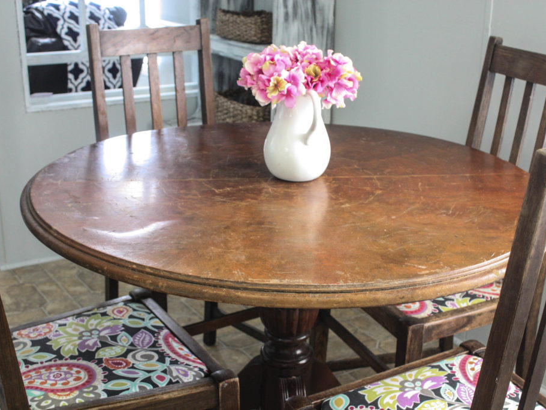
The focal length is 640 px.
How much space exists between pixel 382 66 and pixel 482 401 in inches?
80.4

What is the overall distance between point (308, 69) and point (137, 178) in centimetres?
52

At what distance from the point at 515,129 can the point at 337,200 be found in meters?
1.01

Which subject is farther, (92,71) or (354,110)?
(354,110)

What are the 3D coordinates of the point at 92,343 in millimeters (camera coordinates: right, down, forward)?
(-412, 316, 1467)

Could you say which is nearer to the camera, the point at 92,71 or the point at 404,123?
the point at 92,71

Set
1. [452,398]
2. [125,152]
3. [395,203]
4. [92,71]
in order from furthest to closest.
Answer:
[92,71] > [125,152] > [395,203] > [452,398]

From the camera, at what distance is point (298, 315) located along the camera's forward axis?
172 centimetres

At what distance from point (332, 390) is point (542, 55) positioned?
1249 millimetres

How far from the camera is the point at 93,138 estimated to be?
10.3 feet

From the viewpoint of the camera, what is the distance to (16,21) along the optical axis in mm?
2767

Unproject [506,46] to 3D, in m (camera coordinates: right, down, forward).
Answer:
(0.76, -0.52, 2.08)

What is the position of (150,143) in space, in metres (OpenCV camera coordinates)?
(-0.38, -0.19, 1.97)

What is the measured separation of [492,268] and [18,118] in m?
2.34

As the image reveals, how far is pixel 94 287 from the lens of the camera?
288 cm

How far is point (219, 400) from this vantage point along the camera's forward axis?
1.34m

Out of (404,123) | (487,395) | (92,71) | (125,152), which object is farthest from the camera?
(404,123)

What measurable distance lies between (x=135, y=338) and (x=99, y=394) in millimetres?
216

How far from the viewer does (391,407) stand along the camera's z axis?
124 centimetres

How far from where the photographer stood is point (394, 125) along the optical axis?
110 inches

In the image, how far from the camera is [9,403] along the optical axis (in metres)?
1.16

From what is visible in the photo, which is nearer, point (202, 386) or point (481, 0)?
point (202, 386)

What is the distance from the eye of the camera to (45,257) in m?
3.10
